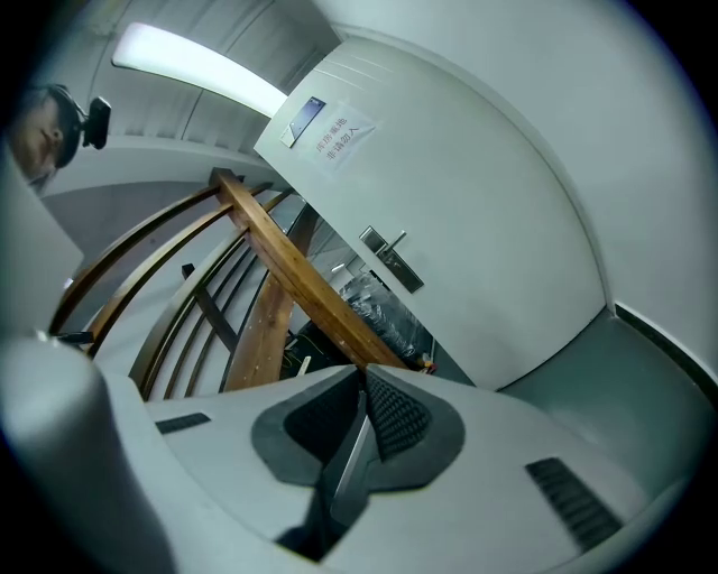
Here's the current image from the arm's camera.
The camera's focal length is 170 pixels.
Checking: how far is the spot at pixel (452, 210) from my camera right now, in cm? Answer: About 57.7 centimeters.
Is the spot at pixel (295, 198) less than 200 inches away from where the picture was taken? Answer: Yes.
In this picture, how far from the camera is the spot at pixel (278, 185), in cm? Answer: About 156.6 centimeters.
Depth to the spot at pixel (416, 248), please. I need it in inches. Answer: About 26.3 inches.
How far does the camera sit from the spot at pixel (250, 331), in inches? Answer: About 25.9 inches.
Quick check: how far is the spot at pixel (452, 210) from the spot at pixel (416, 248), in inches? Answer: About 8.2 inches.
